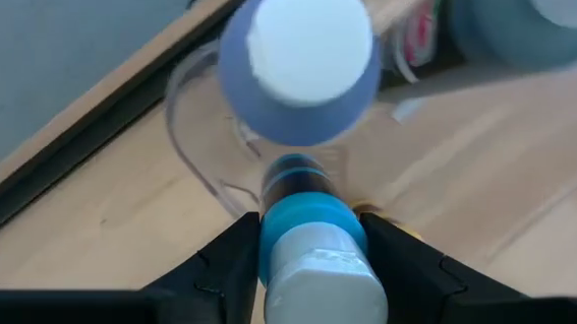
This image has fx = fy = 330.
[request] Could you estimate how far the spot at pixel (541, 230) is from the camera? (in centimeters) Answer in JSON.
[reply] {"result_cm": 25.6}
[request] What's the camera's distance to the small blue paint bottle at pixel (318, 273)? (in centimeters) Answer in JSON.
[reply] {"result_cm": 6.6}
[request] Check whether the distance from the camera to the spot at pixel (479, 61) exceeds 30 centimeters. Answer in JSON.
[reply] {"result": false}
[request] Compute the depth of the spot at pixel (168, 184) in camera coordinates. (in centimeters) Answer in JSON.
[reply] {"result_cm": 24.1}
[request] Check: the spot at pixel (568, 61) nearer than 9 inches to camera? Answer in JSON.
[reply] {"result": true}
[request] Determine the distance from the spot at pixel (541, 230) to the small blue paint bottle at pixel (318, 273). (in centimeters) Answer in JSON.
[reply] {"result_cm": 26.9}
